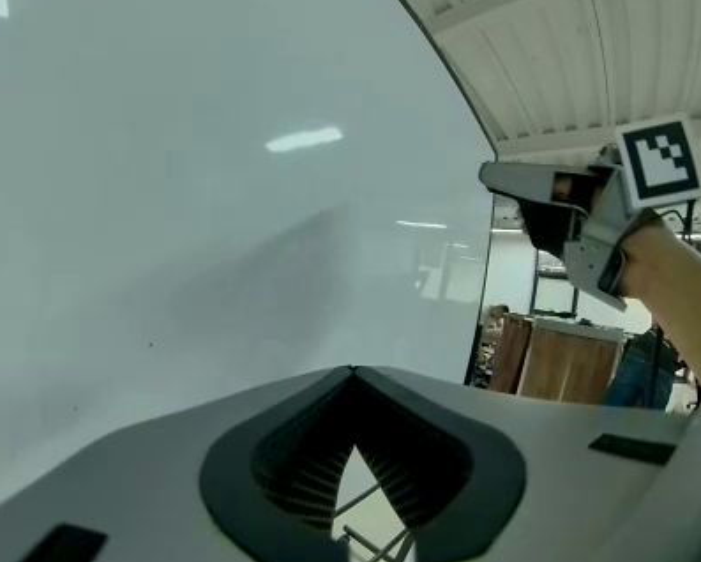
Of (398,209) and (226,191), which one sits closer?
(226,191)

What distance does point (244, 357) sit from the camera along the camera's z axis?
240mm

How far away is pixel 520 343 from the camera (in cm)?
224.1

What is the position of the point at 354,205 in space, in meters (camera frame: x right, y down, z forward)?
(0.004, -0.089, 0.309)

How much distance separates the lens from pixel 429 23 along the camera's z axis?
1.195m

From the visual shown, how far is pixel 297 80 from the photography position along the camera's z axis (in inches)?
8.56

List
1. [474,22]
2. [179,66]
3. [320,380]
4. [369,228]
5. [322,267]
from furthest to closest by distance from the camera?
1. [474,22]
2. [369,228]
3. [322,267]
4. [179,66]
5. [320,380]

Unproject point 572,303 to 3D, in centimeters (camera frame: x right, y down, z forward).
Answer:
(434.7, 59.6, 437.5)

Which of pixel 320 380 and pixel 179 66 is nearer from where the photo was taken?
pixel 320 380

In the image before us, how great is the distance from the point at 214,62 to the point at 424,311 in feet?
1.580

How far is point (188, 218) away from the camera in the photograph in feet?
0.595

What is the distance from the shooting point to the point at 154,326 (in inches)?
7.00

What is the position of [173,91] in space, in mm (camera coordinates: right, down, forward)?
(-135, -135, 146)

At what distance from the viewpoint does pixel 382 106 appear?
31.6 cm

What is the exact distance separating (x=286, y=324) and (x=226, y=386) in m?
0.081

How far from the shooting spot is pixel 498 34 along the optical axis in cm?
116.0

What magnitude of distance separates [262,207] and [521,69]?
2373 millimetres

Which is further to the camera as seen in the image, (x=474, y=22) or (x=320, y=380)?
(x=474, y=22)

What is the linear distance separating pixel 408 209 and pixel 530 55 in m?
2.075

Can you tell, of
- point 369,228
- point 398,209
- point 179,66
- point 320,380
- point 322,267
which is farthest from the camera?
point 398,209

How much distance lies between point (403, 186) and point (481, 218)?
428mm

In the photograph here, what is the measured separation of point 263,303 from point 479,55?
2.266 m

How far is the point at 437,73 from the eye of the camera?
1.370 feet
